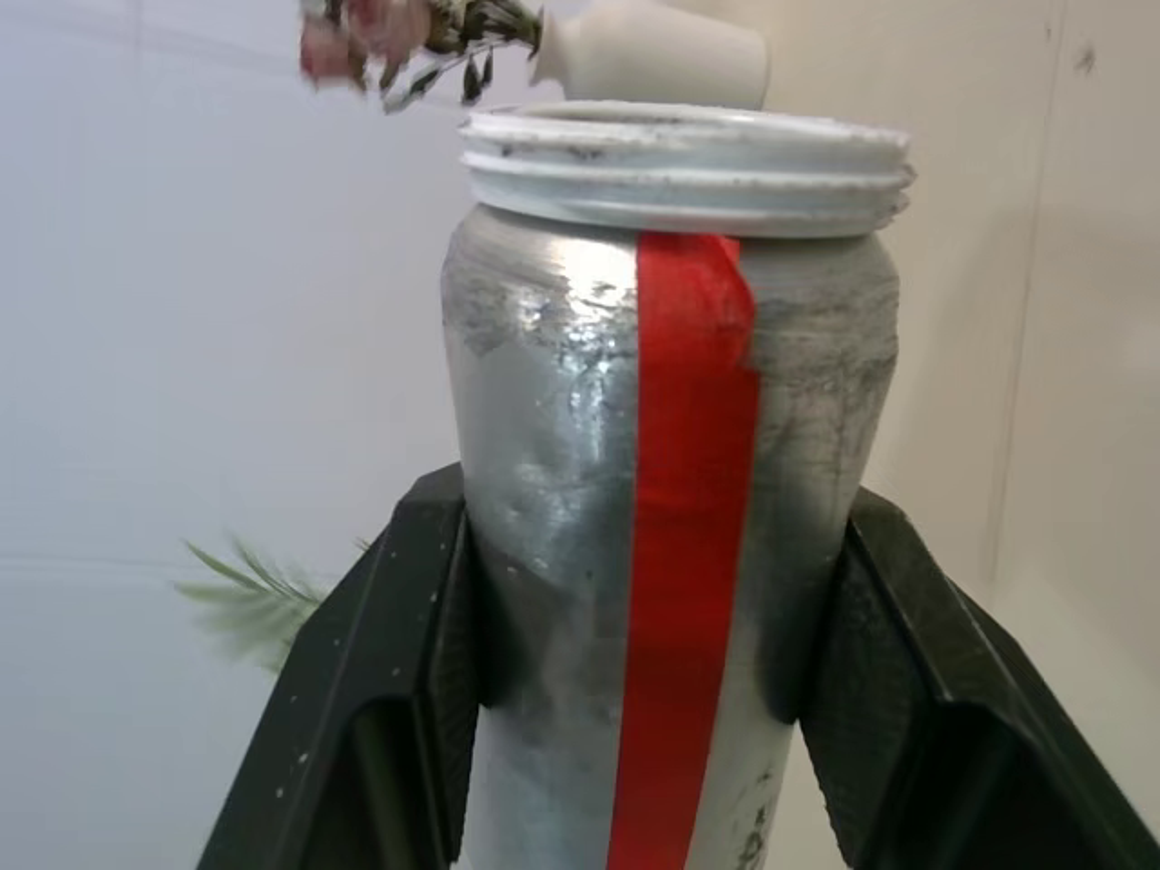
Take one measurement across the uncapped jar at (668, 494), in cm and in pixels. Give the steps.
Physical size ≈ 3.7 cm
Opposite edges: (466, 479), (847, 509)
Apparent size = √((847 − 466)² + (509 − 479)²) = 382 px
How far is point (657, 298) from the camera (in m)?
0.06
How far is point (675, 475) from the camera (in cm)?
6.0
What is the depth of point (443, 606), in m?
0.06
